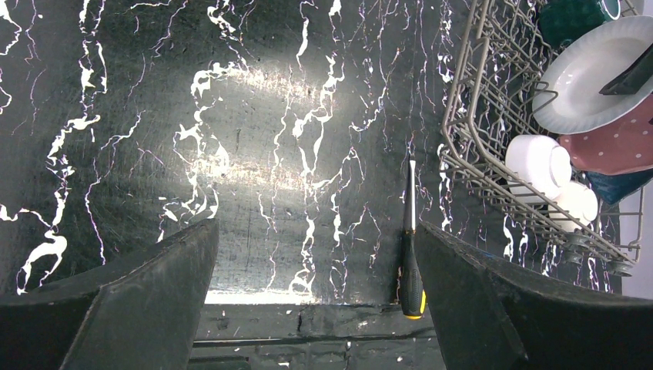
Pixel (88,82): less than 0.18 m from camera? No
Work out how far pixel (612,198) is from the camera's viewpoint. 0.552 m
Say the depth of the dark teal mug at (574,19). 0.550 m
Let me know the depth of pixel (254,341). 0.328 m
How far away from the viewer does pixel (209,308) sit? 0.307 m
